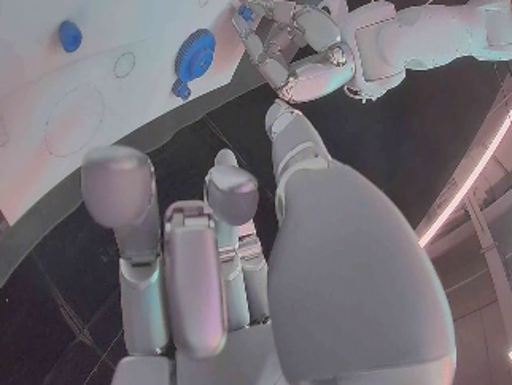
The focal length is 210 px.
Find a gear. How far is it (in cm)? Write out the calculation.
Pixel: (193, 56)
Edge pixels: (172, 91), (211, 32)
Apparent size = √((211 - 172)² + (91 - 32)²) = 71 px
True size ≈ 7.9 cm
Distance = focal length × true size / apparent size = 210 × 7.9 / 71 = 23.4 cm
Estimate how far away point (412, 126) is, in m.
1.028
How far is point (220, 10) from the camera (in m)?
0.224
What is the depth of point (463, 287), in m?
1.998
